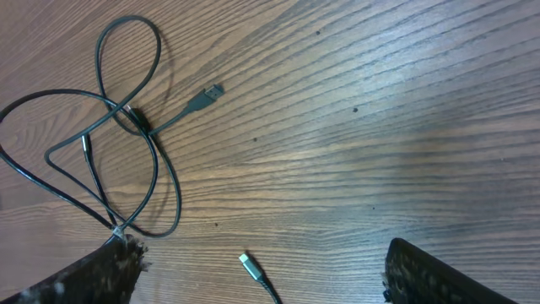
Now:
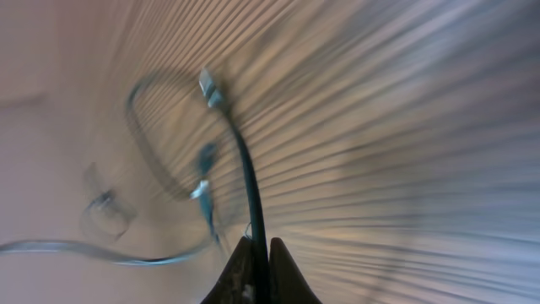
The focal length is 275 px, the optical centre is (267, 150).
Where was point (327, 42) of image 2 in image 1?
[198, 71]
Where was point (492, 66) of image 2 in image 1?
[250, 91]
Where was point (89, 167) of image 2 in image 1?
out of view
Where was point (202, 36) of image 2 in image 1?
[134, 52]
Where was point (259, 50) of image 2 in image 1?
[166, 68]
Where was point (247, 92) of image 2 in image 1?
[155, 89]
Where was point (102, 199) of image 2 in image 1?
out of view
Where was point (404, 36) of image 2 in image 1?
[226, 75]
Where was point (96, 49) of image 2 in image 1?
[34, 37]
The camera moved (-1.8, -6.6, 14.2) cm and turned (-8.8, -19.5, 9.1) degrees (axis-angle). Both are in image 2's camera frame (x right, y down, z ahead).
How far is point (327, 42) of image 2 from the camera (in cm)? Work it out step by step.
Match in image 1: (198, 71)
Lens distortion: small
Corrected for the turn = (198, 71) rotated by (8.8, 19.5, -9.1) degrees = (276, 31)
Shift in x = 276 - 327 = -51 px
Pixels from centre = 276 - 267 = 9 px
Depth = (focal length * move right - pixels from centre * move ahead) / shift = (275 * (-1.8) - 9 * 14.2) / (-51) = (-495 - 127.8) / (-51) = -622.8 / (-51) = 12.2 cm
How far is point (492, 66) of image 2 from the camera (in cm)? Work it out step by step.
Match in image 1: (250, 91)
Lens distortion: small
Corrected for the turn = (250, 91) rotated by (8.8, 19.5, -9.1) degrees = (333, 38)
Shift in x = 333 - 492 = -159 px
Pixels from centre = 333 - 267 = 66 px
Depth = (focal length * move right - pixels from centre * move ahead) / shift = (275 * (-1.8) - 66 * 14.2) / (-159) = (-495 - 937.2) / (-159) = -1432.2 / (-159) = 9.0 cm
